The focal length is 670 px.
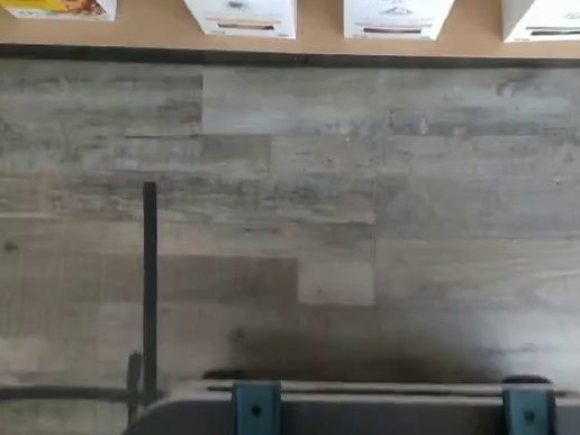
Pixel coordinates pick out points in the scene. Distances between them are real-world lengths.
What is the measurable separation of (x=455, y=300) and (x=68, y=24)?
63.3 centimetres

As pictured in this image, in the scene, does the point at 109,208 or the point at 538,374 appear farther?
the point at 109,208

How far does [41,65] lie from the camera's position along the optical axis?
38.78 inches

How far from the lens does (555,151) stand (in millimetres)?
921

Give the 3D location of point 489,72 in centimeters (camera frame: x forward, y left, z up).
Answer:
(93.6, -27.7, 20.1)

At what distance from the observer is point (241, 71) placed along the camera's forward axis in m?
0.965

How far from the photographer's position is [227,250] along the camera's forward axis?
3.114 feet

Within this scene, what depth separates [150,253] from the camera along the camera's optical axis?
0.957 metres

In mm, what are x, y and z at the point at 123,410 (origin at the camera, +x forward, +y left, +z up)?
(948, 231, -268)

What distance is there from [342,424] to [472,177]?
45.2cm

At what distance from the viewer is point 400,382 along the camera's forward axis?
3.010ft

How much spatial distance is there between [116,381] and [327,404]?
0.443m

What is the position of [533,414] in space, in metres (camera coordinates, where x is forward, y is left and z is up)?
(0.565, -0.205, -0.166)

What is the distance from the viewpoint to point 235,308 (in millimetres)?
943

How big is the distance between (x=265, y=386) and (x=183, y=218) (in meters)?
0.417

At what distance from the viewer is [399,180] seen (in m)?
0.936

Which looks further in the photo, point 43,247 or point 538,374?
point 43,247

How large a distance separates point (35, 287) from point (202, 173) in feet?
0.928

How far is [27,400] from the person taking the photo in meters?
0.961

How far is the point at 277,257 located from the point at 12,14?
46.3cm
